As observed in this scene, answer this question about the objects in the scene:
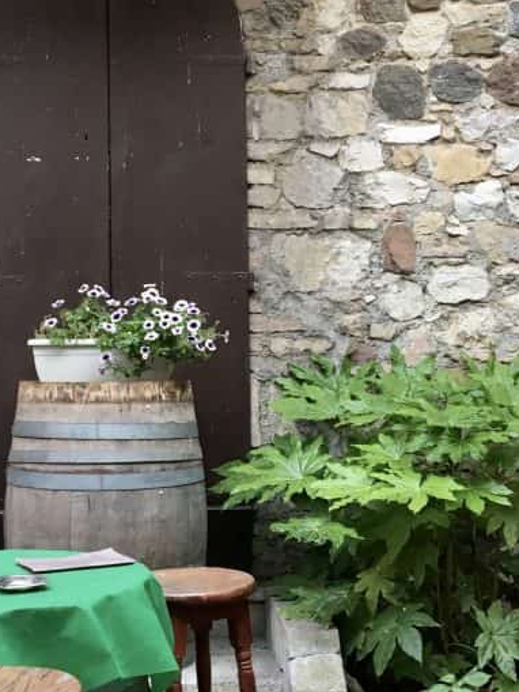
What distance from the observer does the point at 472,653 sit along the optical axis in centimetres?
413

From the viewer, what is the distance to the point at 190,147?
5.13 m

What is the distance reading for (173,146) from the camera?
513cm

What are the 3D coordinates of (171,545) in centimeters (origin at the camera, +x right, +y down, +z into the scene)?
(-29, 66, 404)

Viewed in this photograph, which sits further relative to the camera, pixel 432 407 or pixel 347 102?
pixel 347 102

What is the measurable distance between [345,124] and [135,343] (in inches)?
59.3

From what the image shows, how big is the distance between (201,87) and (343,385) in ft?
4.71

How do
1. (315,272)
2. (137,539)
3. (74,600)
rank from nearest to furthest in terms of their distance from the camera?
(74,600) < (137,539) < (315,272)

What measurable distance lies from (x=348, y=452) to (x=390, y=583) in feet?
2.28

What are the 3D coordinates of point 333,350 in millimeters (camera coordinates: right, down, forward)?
(312, 17, 5181)

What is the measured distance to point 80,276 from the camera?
5.07 metres

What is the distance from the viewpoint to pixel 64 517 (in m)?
3.98

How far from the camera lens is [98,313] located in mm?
4612

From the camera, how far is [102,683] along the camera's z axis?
253cm

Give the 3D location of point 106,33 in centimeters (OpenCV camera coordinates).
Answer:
(-64, -131, 511)

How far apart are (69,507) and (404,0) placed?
2680 mm

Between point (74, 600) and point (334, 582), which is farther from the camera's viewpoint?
point (334, 582)

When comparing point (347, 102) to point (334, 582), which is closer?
point (334, 582)

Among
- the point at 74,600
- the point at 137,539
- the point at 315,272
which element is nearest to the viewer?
the point at 74,600

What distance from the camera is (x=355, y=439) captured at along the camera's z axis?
4544mm

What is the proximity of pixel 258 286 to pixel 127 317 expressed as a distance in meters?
0.73

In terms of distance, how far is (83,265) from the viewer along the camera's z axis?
5077 mm

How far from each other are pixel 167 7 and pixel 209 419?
174 cm
